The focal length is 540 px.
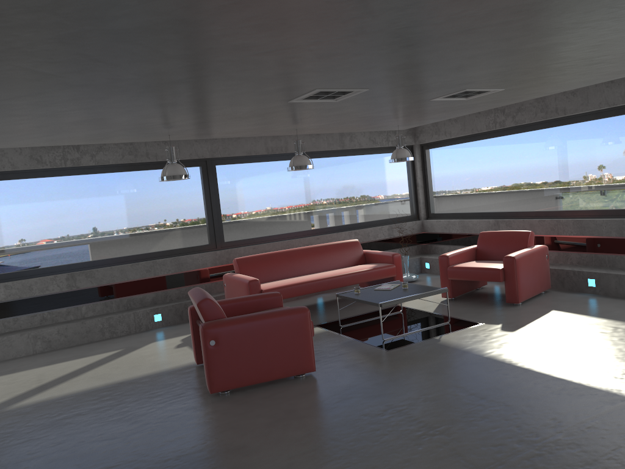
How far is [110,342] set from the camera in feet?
24.2

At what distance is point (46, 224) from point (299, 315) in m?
4.53

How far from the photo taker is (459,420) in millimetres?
3929

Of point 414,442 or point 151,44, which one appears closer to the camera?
point 151,44

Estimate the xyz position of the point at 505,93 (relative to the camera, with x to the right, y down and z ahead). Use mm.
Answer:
(2188, -1606, 6151)

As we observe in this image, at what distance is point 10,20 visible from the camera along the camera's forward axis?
2381 millimetres

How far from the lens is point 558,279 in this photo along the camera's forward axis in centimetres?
775

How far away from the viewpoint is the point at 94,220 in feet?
26.1

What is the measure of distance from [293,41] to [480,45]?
4.64 feet

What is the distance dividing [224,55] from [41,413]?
372 centimetres

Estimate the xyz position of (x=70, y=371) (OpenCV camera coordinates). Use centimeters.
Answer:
(-277, 157, 620)

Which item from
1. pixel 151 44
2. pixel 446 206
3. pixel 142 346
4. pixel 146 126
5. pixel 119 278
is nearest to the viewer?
pixel 151 44

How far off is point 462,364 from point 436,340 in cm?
86

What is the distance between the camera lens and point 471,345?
18.4 ft

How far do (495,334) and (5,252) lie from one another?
6.44 metres

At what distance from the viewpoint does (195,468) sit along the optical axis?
363 centimetres

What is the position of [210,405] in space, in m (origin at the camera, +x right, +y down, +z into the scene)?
(-0.89, 1.49, 4.73)

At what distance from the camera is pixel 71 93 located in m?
3.92

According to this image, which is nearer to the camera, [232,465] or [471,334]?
[232,465]

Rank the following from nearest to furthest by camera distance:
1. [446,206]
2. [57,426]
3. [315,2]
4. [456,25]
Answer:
[315,2], [456,25], [57,426], [446,206]

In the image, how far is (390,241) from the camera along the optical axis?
10.4 meters

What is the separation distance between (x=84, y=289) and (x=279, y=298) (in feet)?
11.0
